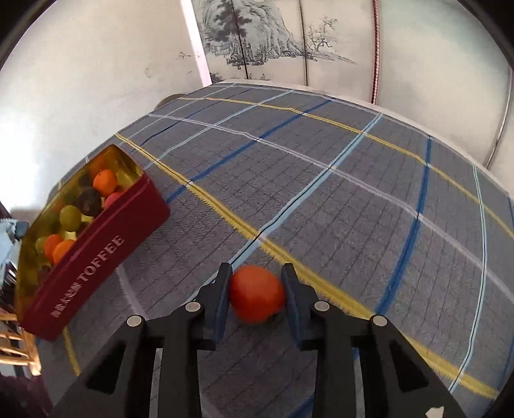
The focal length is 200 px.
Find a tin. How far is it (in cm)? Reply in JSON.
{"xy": [96, 267], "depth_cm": 12.9}
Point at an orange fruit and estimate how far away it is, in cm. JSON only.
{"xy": [257, 294], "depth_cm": 9.3}
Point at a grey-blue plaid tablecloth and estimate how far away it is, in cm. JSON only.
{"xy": [353, 193], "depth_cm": 16.4}
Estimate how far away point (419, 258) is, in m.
0.114
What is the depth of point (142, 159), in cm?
26.5
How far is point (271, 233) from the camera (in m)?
0.150
